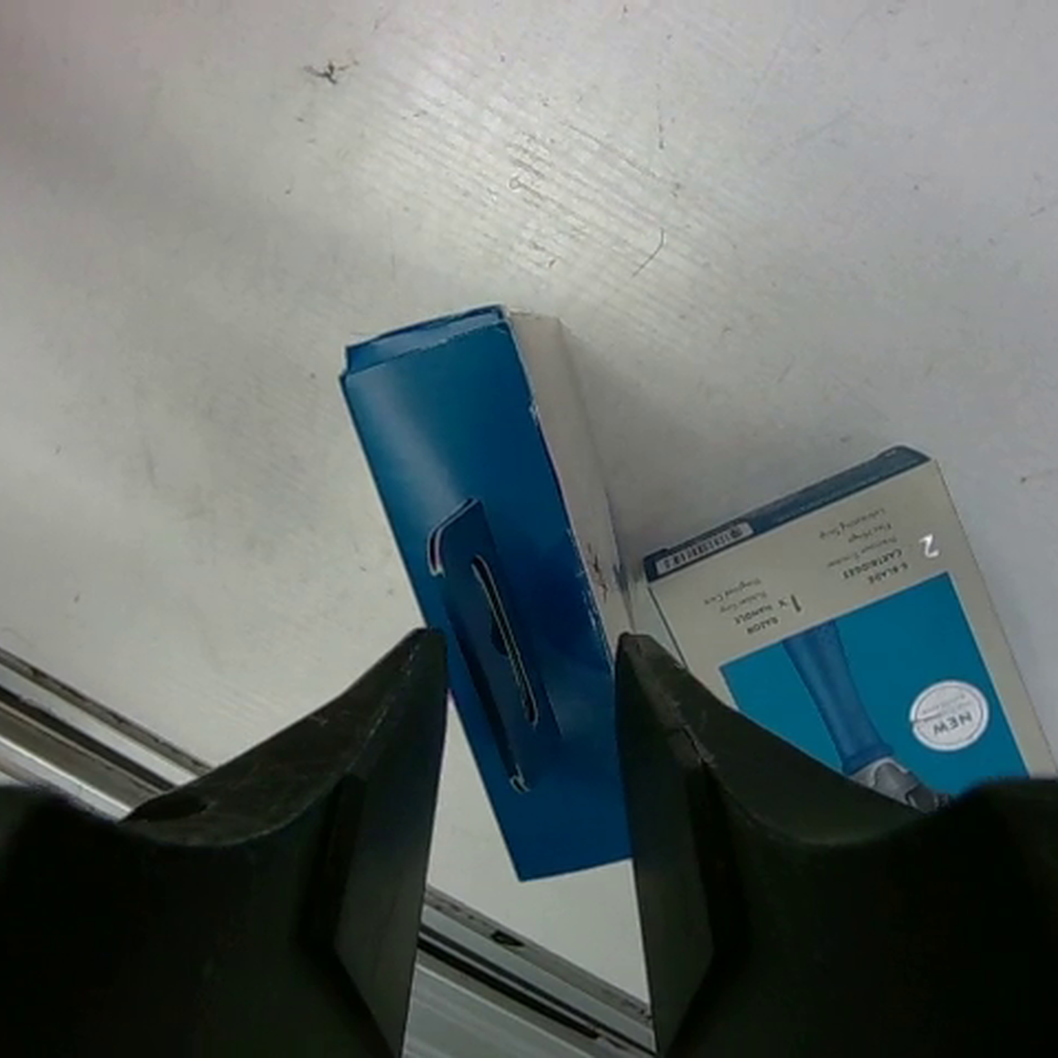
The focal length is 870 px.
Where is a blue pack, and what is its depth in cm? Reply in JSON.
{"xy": [463, 402], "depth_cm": 15.8}
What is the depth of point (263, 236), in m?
0.34
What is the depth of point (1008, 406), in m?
0.33
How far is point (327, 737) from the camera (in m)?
0.09
